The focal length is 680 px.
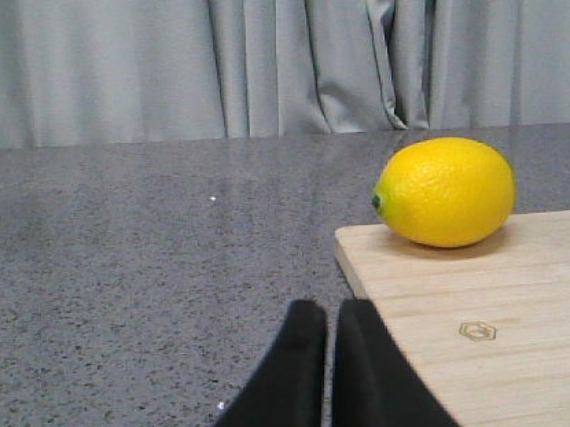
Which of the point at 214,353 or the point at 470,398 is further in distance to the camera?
the point at 214,353

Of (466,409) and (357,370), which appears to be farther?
(466,409)

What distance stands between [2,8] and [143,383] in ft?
1.674

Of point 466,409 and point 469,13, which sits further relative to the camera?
point 469,13

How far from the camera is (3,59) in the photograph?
0.701 metres

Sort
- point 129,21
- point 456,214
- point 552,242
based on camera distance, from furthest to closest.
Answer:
point 129,21
point 552,242
point 456,214

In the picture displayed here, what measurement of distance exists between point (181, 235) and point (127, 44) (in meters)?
0.301

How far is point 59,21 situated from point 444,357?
1.877 feet

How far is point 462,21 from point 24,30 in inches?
18.35

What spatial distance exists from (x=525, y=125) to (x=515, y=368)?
1.803ft

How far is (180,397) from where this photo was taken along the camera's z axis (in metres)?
0.312

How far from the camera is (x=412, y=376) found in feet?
0.292

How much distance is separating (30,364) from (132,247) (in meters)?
0.138

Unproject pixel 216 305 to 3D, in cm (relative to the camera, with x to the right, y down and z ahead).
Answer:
(-3.8, 5.1, 38.9)

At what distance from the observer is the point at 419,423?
0.078m

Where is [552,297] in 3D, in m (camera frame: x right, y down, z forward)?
(0.137, 0.043, 0.345)

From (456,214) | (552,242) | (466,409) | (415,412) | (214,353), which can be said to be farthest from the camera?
(552,242)

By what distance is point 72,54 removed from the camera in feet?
2.353

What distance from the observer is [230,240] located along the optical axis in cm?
47.5

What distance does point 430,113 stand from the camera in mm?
774

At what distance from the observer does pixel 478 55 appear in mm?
769

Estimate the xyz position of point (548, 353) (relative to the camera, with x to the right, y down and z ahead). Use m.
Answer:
(0.116, 0.061, 0.297)

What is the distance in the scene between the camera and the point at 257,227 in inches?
19.60
